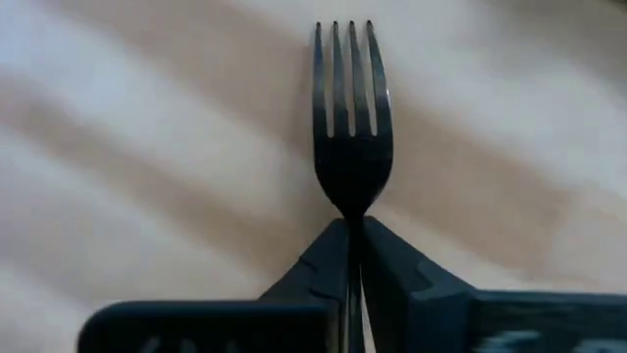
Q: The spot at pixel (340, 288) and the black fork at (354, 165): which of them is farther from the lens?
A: It would be the black fork at (354, 165).
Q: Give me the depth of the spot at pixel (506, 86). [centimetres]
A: About 10.4 cm from the camera.
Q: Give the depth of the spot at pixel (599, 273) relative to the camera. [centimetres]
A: Approximately 11.0 cm.
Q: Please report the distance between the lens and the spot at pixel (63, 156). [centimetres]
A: 11.1 cm, roughly.
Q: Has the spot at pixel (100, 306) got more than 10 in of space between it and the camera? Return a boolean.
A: False
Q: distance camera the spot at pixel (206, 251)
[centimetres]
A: That's 11.3 cm.
